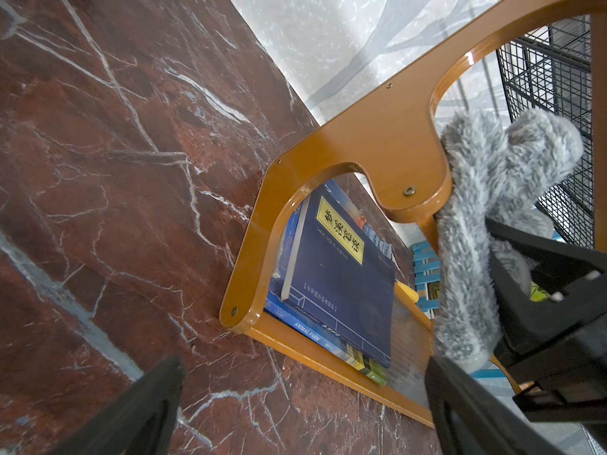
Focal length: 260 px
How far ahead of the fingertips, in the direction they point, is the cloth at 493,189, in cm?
I'd say 8.3 centimeters.

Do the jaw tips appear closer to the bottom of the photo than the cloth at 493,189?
Yes.

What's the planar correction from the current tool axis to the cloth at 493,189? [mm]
You'd move 113 millimeters right and 38 millimeters up.

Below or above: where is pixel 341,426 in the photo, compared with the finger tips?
Pixel 341,426 appears below the finger tips in the photo.

